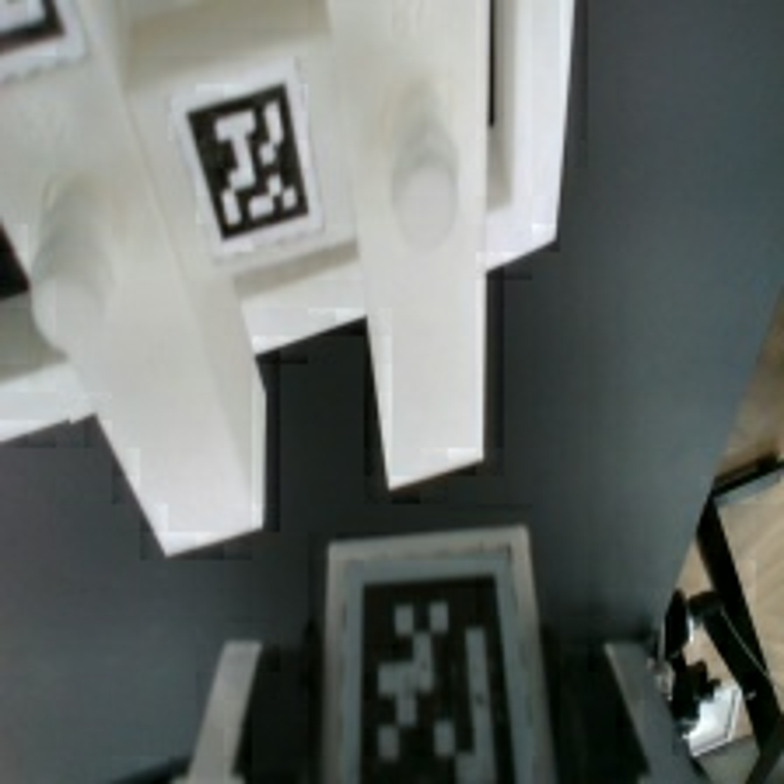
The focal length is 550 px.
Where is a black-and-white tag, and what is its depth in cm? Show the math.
Position in the image: (246, 145)
Endpoints: (194, 176), (309, 145)
Size in the image = sqrt((309 - 194)^2 + (176 - 145)^2) = 119 px
True size: about 2.4 cm
Distance = focal length * true size / size in the image = 550 * 2.4 / 119 = 11.1 cm
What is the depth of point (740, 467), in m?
2.06
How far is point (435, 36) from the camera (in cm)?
11.0
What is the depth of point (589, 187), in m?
0.27
